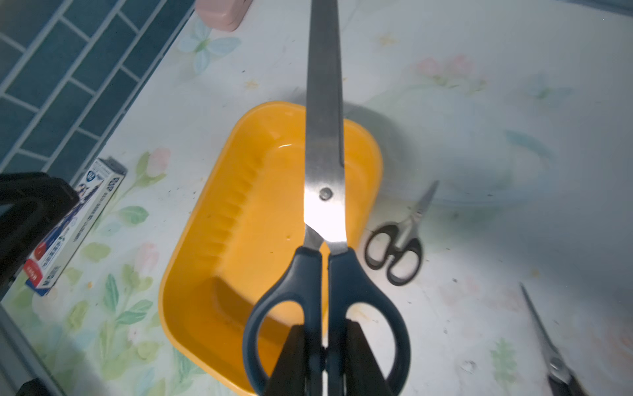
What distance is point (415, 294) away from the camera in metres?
0.234

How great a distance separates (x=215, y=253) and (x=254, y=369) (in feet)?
0.717

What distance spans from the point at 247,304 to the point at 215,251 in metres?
0.071

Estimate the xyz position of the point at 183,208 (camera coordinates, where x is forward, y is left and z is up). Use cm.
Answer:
(30.6, 18.6, -0.7)

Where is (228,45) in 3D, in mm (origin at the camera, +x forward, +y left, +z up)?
(362, 145, 240)

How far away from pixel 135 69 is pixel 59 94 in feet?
0.361

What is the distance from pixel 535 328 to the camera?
210 millimetres

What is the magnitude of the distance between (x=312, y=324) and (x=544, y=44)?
40.1cm

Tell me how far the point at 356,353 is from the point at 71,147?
0.529m

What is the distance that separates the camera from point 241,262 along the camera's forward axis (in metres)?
0.274

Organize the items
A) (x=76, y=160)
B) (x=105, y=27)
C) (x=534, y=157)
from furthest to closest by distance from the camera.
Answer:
1. (x=76, y=160)
2. (x=105, y=27)
3. (x=534, y=157)

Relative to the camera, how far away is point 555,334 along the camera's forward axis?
206mm

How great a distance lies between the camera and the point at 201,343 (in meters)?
0.220

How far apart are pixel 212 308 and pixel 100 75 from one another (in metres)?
0.393

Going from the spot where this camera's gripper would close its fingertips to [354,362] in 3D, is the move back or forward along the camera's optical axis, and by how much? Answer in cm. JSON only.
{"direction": "back", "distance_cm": 3.2}

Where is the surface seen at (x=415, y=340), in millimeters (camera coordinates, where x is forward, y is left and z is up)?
(225, -99, -129)

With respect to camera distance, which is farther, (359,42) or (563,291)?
(359,42)

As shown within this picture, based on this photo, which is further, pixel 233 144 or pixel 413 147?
pixel 413 147

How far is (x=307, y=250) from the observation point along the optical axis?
8.4 centimetres

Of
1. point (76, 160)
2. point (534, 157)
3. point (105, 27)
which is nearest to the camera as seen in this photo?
point (534, 157)

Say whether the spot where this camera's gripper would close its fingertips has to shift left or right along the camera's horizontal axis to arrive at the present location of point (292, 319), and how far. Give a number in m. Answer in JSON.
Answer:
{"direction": "left", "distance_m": 0.028}

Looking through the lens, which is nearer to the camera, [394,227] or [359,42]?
[394,227]

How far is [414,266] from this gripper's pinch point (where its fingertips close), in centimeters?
17.8

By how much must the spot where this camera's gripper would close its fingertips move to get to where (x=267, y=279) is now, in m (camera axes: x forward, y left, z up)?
(0.168, 0.060, -0.033)

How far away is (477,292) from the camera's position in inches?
8.83

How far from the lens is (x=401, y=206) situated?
25.5 centimetres

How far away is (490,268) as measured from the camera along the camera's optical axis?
0.745 feet
